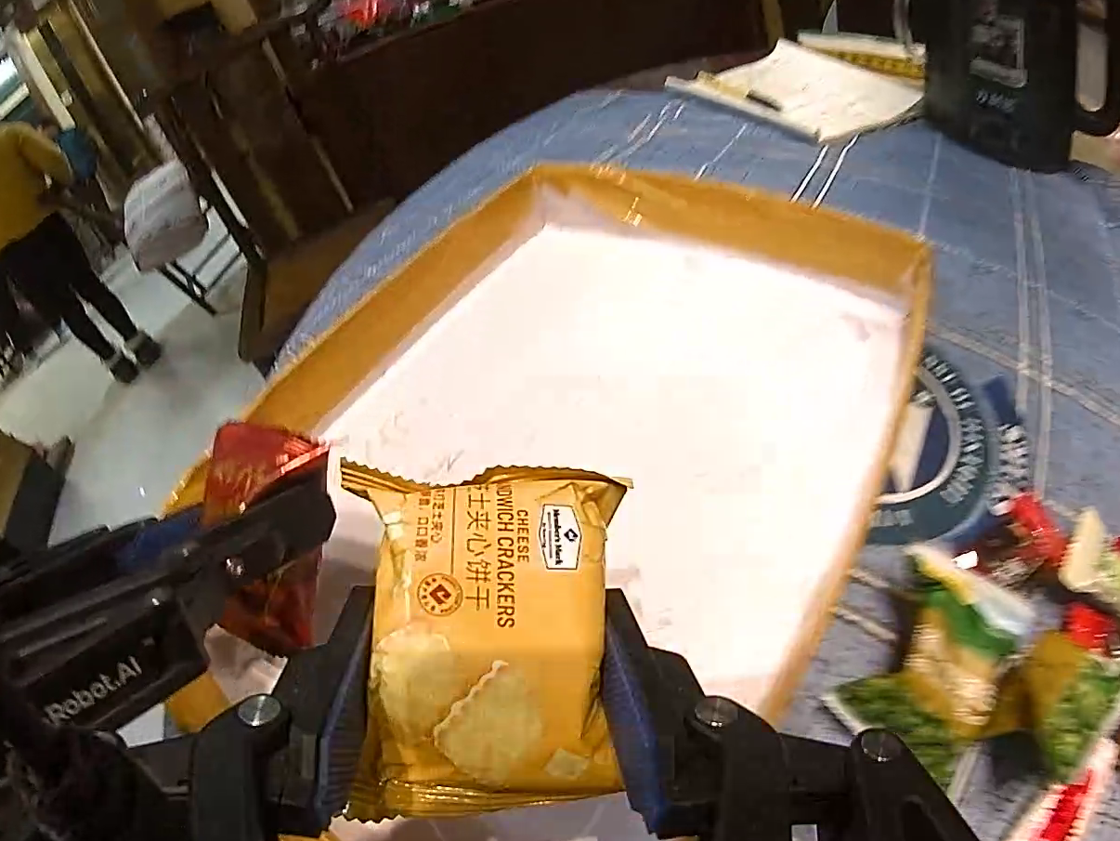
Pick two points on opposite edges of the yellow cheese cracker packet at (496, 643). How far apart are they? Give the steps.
Physical size: about 4.4 cm
Edges: (370, 641), (603, 646)
Apparent size = sqrt((603 - 370)^2 + (646 - 641)^2) = 233 px
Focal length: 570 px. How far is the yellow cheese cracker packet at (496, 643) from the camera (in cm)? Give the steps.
Distance = focal length * physical size / apparent size = 570 * 4.4 / 233 = 10.8 cm
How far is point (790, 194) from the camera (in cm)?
30.0
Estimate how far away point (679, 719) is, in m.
0.077
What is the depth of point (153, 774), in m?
0.062
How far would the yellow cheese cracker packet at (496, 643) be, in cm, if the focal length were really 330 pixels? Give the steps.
Distance = focal length * physical size / apparent size = 330 * 4.4 / 233 = 6.2 cm
